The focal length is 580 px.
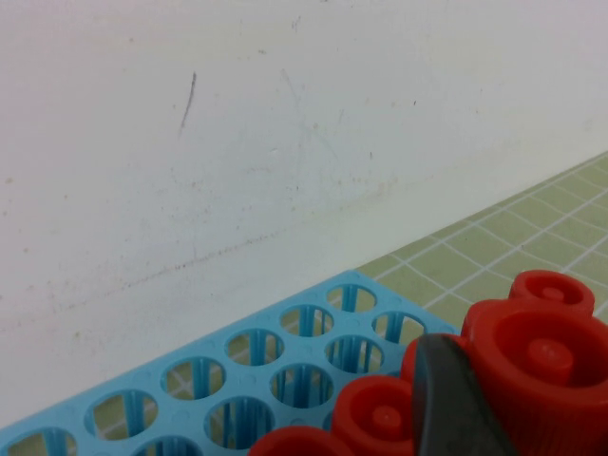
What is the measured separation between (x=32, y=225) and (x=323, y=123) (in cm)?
16.6

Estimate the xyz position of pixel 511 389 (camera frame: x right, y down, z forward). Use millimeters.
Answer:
(34, 26, 98)

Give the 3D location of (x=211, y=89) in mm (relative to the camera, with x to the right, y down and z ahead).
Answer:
(-46, -71, 283)

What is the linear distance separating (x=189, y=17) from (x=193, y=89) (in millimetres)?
32

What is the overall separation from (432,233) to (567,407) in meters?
0.381

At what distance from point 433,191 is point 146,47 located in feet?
0.851

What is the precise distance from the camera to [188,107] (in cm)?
27.9

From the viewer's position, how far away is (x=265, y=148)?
1.045 ft

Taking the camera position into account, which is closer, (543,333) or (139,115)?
(543,333)

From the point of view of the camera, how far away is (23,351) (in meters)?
0.280

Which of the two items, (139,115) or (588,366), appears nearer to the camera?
(588,366)

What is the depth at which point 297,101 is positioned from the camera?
1.052 ft

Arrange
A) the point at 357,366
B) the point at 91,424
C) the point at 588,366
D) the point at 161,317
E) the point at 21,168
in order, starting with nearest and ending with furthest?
the point at 588,366 < the point at 91,424 < the point at 21,168 < the point at 357,366 < the point at 161,317

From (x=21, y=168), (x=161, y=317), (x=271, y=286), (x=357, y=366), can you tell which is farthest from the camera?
(x=271, y=286)

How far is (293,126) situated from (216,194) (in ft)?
0.193

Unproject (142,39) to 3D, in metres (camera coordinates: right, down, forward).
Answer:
(-0.071, -0.085, 0.253)

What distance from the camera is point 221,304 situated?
342mm

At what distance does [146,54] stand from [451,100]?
9.33 inches

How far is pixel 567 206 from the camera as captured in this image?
21.06 inches

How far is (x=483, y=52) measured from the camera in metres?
0.420

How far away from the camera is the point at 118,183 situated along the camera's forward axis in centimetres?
27.2

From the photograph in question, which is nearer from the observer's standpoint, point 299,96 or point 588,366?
point 588,366

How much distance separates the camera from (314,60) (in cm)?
31.8
